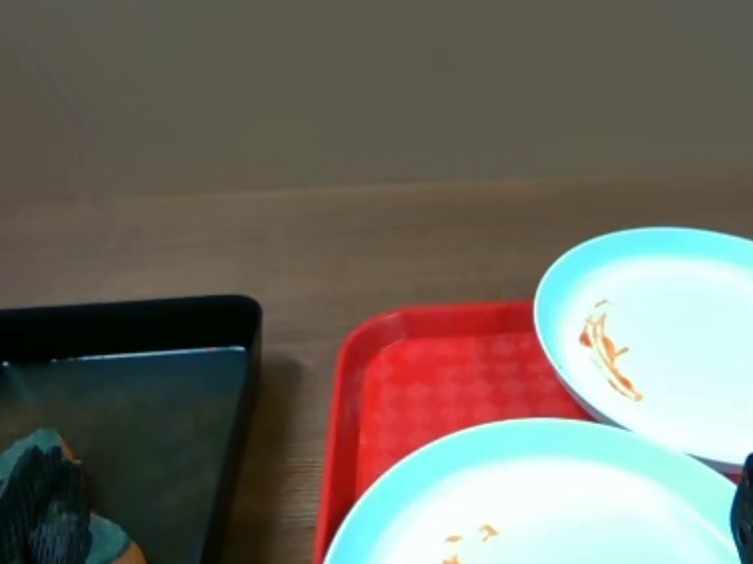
Aligning the TCP with the tray at pixel (131, 376) requires a shift to the left.
In the pointing direction, the distance still to close between the jaws and the tray at pixel (131, 376) is 240mm.
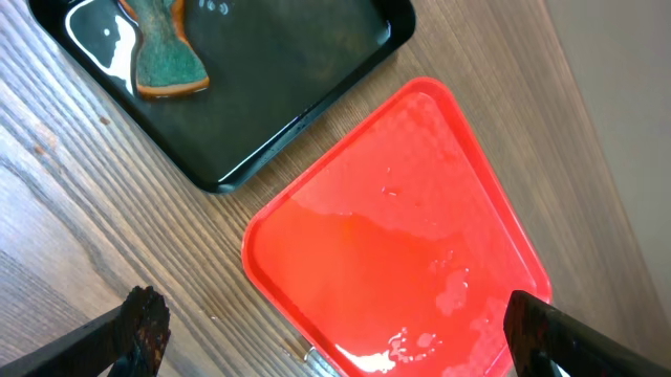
Aligning the TCP with the tray at pixel (390, 257) requires a shift to the right.
In the pointing direction, the distance still to close between the jaws and the tray at pixel (390, 257) is 245mm.
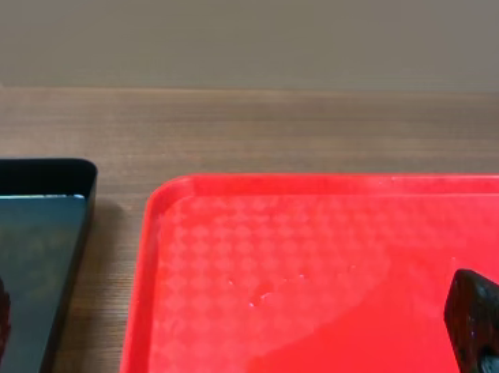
Aligning the TCP with the tray at pixel (297, 264) requires a shift to the right.
In the pointing direction, the distance still to close between the jaws and the tray at pixel (297, 264) is 187mm.
